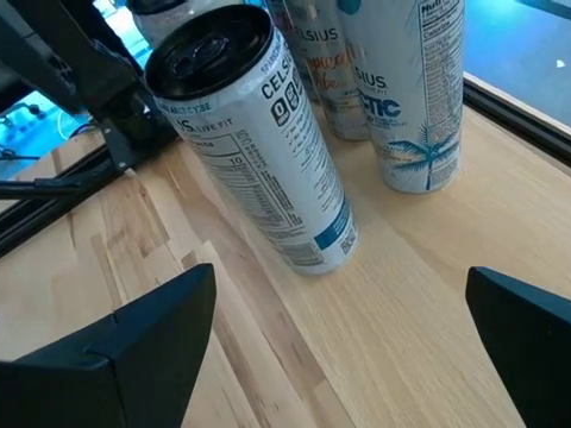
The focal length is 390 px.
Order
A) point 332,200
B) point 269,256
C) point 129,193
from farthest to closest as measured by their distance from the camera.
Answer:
point 129,193
point 269,256
point 332,200

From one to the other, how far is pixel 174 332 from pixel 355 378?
16.2 cm

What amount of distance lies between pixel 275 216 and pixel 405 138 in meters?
0.089

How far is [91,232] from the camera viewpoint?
0.589 metres

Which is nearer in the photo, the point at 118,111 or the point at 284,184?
the point at 284,184

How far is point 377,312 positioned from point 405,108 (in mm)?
119

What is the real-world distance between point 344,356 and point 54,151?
2.373 ft

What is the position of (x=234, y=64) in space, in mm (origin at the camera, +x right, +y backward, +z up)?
(-18, -137, 52)

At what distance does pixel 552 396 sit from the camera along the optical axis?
0.233 feet

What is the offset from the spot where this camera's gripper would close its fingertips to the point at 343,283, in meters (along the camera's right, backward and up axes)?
(0.019, -0.139, -0.026)

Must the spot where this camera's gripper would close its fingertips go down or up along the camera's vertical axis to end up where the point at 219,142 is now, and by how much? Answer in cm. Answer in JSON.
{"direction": "up", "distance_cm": 4.6}

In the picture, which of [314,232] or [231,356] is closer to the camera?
[314,232]

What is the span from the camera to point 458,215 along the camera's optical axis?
24.3 cm

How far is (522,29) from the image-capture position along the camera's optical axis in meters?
1.664

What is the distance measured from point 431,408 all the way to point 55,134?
9.295 feet

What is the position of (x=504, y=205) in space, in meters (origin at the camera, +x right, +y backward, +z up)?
(0.140, -0.236, 0.006)

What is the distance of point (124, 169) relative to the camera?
612 mm

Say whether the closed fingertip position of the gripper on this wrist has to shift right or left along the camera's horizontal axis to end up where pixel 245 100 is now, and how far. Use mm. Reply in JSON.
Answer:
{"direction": "left", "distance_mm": 33}

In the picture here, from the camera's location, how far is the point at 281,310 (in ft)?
1.362

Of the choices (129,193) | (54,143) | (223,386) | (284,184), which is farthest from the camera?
(54,143)

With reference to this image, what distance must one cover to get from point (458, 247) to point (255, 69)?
0.168 m

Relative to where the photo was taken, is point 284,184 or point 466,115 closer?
point 284,184

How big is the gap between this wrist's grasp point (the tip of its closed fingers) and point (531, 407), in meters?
0.051

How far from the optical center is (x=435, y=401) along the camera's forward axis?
194mm

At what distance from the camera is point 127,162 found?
0.614m

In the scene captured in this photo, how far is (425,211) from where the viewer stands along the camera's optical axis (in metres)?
0.253

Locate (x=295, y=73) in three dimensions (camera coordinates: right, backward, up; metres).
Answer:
(0.004, -0.157, 0.057)
